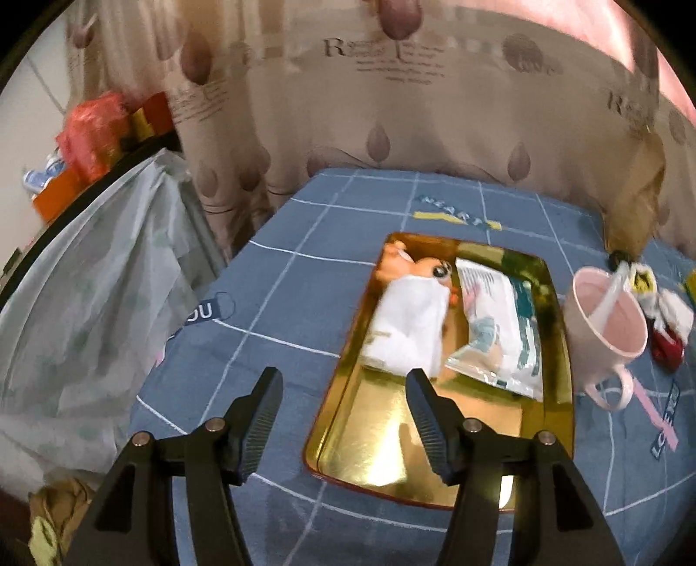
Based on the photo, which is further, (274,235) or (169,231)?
(169,231)

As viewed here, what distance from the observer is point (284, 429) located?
19.4cm

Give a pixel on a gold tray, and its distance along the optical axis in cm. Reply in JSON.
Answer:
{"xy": [386, 452], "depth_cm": 17.2}

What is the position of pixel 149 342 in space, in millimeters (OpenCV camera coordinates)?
(-500, 110, 552)

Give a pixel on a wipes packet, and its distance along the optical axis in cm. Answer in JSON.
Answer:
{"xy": [501, 330], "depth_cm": 18.1}

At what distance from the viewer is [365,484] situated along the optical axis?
0.16 meters

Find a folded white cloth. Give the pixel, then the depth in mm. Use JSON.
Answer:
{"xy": [408, 326], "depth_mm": 204}

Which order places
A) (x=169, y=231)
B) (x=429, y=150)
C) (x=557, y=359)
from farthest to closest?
(x=169, y=231), (x=429, y=150), (x=557, y=359)

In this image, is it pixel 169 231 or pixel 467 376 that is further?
pixel 169 231

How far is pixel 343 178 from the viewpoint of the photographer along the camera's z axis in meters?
0.48

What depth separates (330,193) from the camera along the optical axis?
444 millimetres

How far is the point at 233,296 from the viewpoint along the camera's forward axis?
297 mm

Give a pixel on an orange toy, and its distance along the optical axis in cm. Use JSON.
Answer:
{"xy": [419, 267], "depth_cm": 23.6}

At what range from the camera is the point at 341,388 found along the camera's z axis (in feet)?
0.61

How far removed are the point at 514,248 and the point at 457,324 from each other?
17.1cm

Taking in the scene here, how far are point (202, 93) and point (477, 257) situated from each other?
56.8 cm

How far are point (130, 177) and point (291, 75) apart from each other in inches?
17.47

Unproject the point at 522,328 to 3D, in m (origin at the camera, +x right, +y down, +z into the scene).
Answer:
(0.153, 0.024, 0.190)

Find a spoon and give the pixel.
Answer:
[607,300]

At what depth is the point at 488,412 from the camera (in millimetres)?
178

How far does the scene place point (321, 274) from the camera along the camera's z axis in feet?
1.02

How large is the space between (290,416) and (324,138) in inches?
20.66
